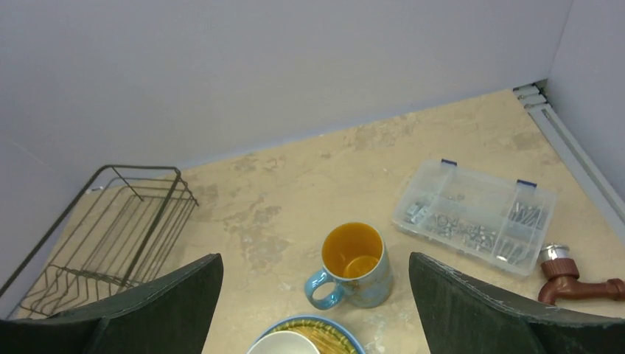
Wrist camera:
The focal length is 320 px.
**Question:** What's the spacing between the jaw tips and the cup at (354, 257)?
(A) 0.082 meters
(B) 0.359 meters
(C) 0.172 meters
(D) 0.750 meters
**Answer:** B

